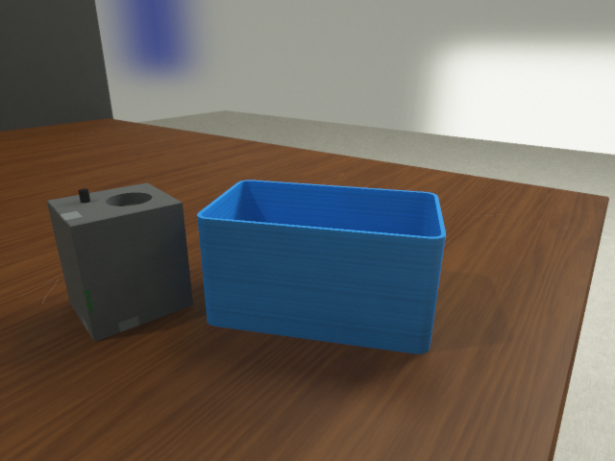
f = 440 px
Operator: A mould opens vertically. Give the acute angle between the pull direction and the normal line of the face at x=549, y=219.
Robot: about 0°
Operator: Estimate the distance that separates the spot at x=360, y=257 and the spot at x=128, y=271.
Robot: about 13.4 cm
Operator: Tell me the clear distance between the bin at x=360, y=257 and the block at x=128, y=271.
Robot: about 1.5 cm
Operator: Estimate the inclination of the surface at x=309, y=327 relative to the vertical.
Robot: about 0°
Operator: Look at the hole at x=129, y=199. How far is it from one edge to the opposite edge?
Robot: about 2.7 cm
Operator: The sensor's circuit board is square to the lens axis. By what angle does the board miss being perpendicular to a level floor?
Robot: about 22°
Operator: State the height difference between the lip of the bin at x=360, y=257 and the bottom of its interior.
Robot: about 6.8 cm
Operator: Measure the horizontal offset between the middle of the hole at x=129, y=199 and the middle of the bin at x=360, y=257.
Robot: about 11.9 cm
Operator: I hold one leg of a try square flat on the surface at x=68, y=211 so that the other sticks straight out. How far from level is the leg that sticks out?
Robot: about 90°
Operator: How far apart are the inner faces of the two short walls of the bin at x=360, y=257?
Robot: about 13.2 cm
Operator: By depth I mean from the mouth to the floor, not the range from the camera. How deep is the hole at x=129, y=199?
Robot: about 0.8 cm
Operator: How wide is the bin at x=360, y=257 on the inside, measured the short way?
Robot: about 7.6 cm
